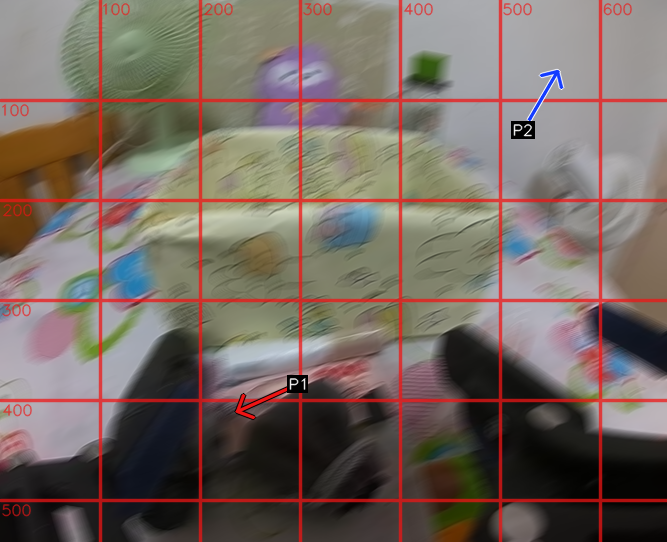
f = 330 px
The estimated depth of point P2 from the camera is 562 millimeters.
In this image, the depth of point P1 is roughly 155 millimeters.
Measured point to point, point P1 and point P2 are 942 millimeters apart.
